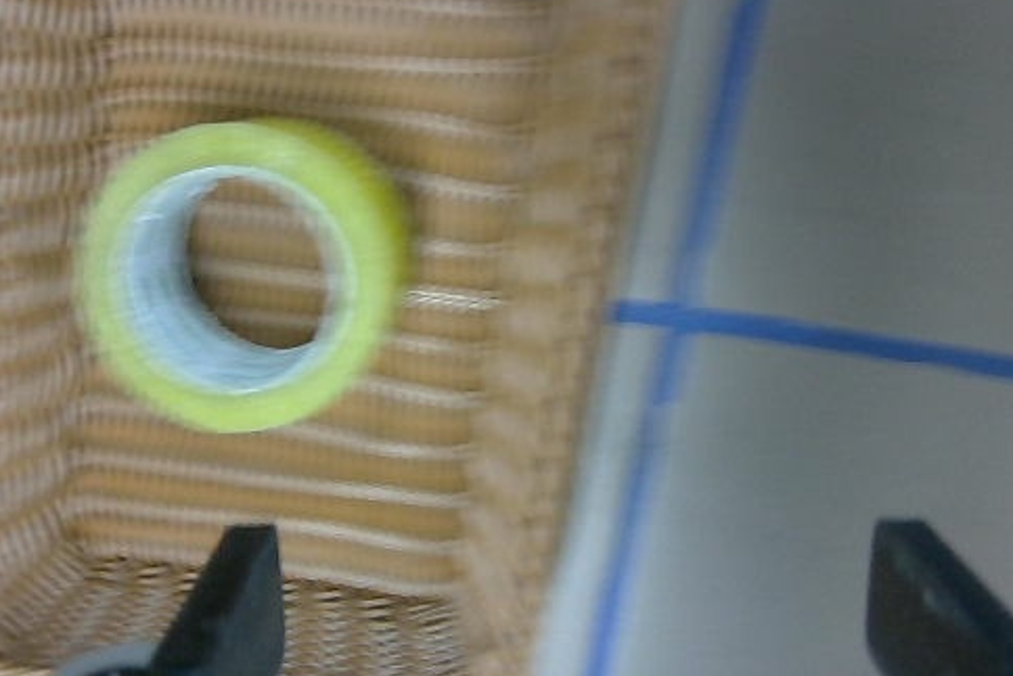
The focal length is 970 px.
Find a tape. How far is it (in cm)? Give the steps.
Position in the image: (222, 381)
Opposite edges: (78, 276), (404, 276)
Apparent size = 404 - 78 = 326 px
Actual size: about 12.3 cm
Distance from the camera = focal length * actual size / apparent size = 970 * 12.3 / 326 = 36.6 cm
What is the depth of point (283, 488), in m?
0.414
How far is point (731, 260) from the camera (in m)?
0.407
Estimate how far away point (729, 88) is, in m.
0.398
